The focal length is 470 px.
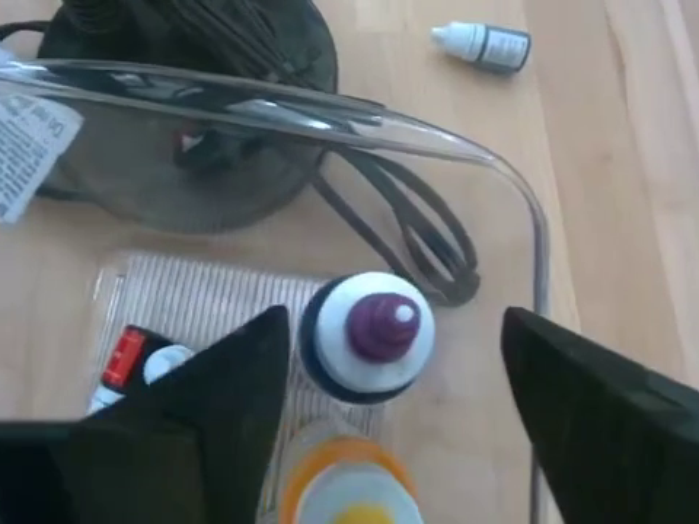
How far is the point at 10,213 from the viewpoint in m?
0.176

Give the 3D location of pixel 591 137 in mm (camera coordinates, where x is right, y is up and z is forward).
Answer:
(125, 64, 244)

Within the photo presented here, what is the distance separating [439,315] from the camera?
0.210 m

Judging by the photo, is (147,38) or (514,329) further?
(147,38)

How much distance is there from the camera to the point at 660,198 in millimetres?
239

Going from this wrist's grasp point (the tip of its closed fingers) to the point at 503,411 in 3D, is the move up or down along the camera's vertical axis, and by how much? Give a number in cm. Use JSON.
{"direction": "down", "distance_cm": 4.6}

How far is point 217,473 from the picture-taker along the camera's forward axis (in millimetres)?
66

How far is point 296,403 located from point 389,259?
0.074 m

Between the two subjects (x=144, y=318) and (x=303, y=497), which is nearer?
(x=303, y=497)

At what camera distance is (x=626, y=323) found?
8.67 inches

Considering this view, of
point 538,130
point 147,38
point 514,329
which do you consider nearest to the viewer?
point 514,329

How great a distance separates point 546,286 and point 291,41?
15.5 centimetres

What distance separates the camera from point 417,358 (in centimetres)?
10.5

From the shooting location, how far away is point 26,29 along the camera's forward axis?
0.714 feet

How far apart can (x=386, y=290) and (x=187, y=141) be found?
11.5 centimetres

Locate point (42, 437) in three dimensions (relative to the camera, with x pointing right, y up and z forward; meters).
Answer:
(-0.023, -0.013, 0.036)

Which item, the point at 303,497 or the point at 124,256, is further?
the point at 124,256

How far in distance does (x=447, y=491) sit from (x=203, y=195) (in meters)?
0.158

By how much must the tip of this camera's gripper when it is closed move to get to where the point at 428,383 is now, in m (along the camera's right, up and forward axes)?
(0.025, -0.034, 0.093)

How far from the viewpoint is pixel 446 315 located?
211 mm

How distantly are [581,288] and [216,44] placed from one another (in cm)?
19.1

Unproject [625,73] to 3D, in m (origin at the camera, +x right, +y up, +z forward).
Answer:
(0.150, 0.103, 0.256)

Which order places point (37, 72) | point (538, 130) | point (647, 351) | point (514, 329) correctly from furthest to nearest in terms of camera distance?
point (538, 130) > point (647, 351) > point (37, 72) > point (514, 329)

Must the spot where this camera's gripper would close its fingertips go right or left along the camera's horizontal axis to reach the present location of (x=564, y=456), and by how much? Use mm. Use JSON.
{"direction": "right", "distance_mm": 25}

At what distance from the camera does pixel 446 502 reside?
19.1cm

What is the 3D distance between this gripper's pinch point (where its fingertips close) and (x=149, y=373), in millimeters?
94

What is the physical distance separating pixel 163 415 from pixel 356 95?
0.660ft
